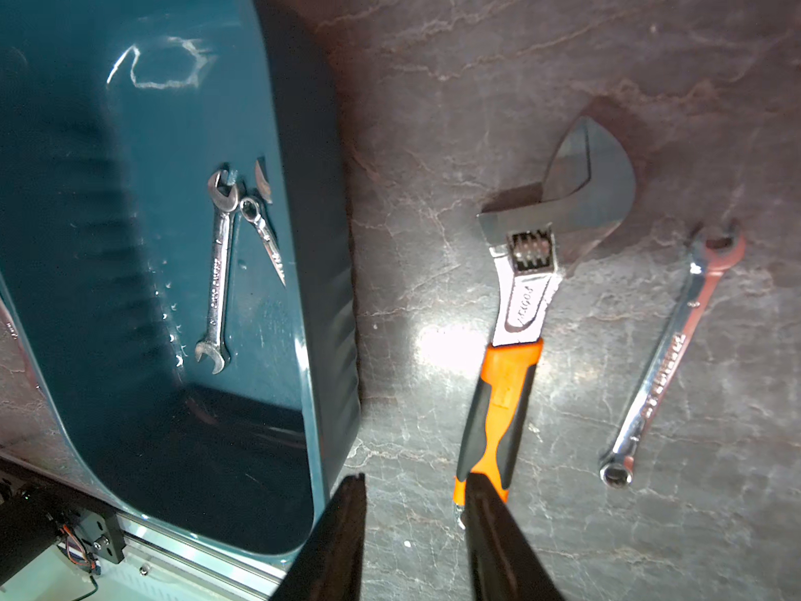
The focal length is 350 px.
Input: Are you pointing at the small silver wrench at x=715, y=255 closely enough that the miss is under 2 inches?
Output: No.
Input: How deep is the small silver wrench at x=715, y=255 relative to the fingertips, in the gripper's pointing direction (inches)? Tell me briefly.
Output: Around 2.4 inches to go.
